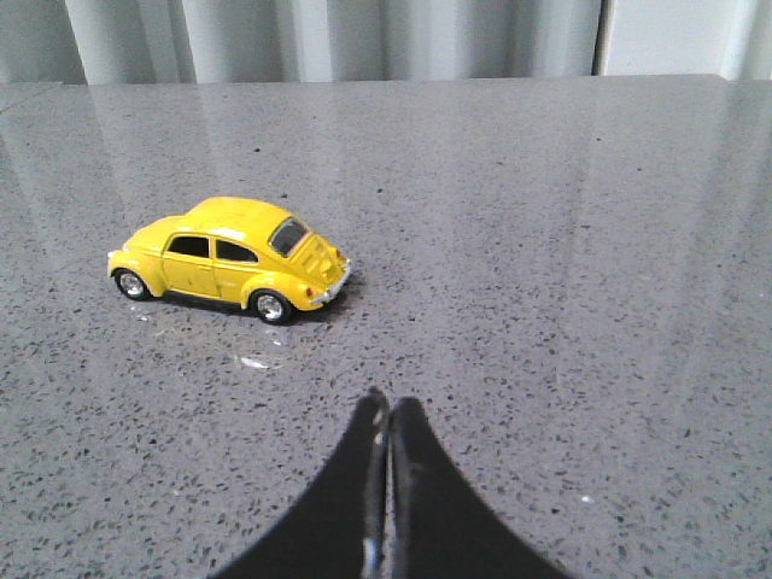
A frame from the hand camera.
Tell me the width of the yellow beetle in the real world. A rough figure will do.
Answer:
47mm
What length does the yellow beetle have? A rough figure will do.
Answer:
101mm
